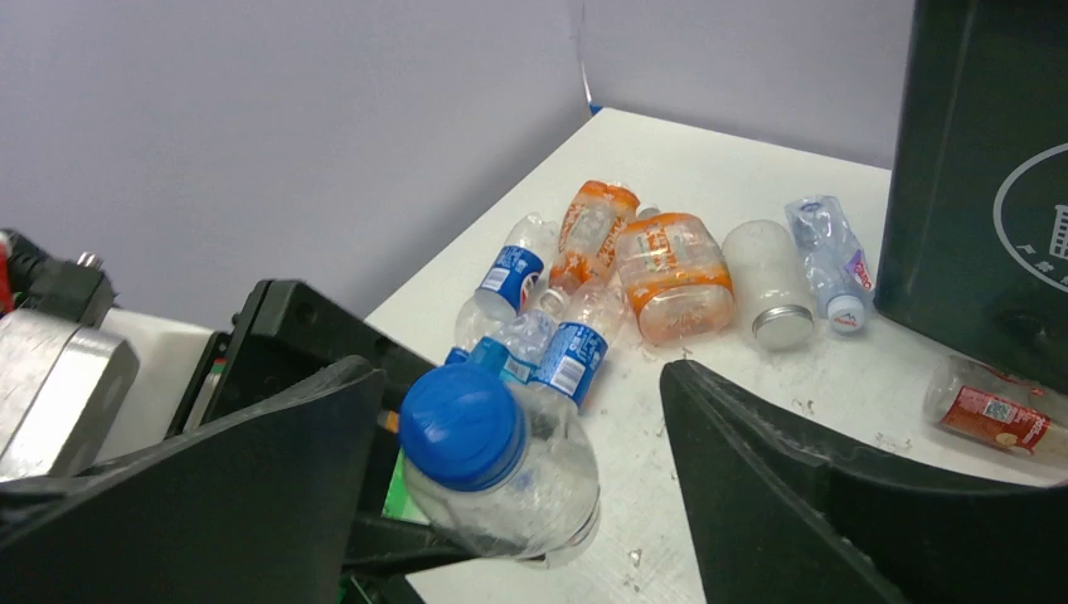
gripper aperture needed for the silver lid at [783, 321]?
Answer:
2.1 inches.
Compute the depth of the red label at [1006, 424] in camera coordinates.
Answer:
15.7 inches.
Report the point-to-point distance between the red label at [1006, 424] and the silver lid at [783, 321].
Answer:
6.9 inches.
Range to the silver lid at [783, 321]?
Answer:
19.9 inches.
